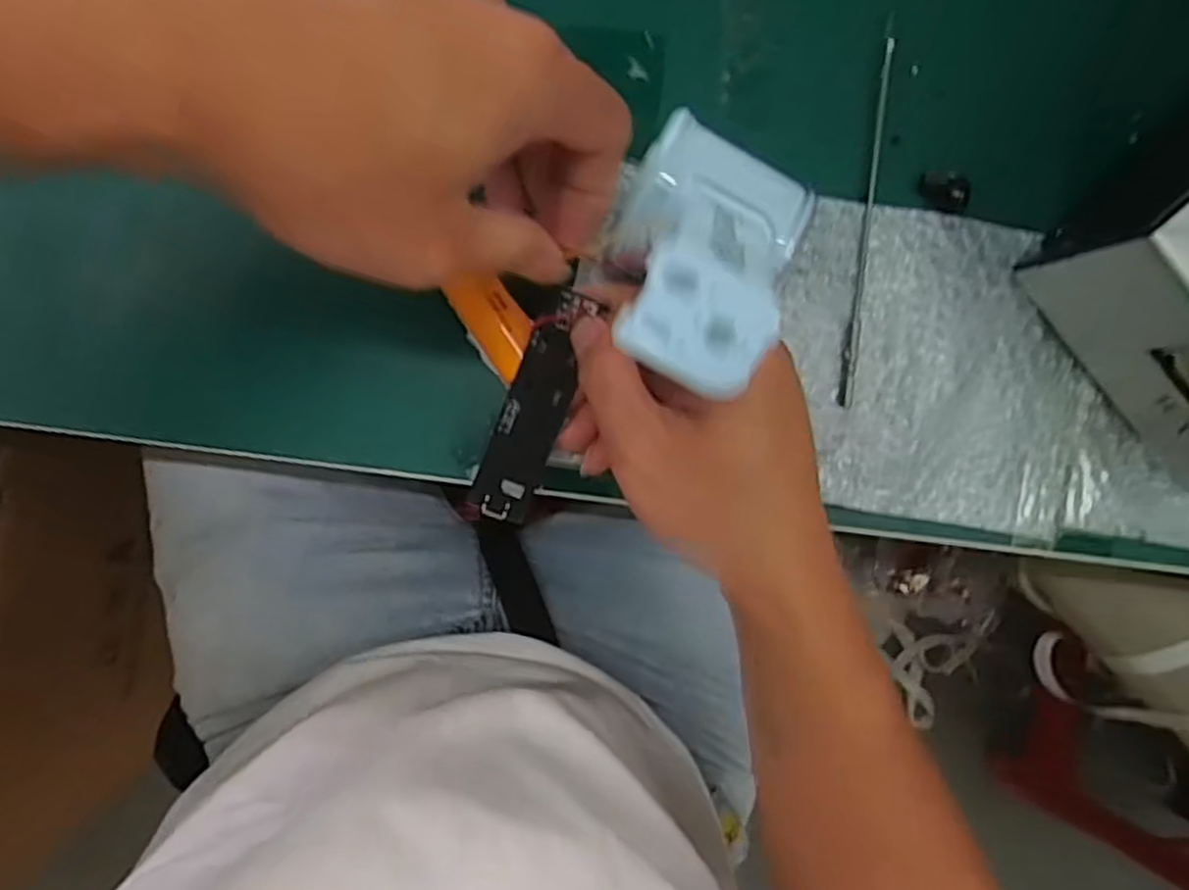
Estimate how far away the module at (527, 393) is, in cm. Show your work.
Edge pixels: (578, 294), (491, 520)
Physical span ≈ 9.2 cm
Span in the image = √((578 − 491)² + (520 − 294)²) = 242 px
Focal length ≈ 770 px
Depth = focal length × physical span ÷ span in the image = 770 × 9.2 ÷ 242 = 29.3 cm
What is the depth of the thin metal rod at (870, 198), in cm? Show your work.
Edge pixels: (888, 35), (843, 408)
Physical span ≈ 15.3 cm
Span in the image = √((888 − 843)² + (408 − 35)²) = 376 px
Depth = focal length × physical span ÷ span in the image = 770 × 15.3 ÷ 376 = 31.3 cm
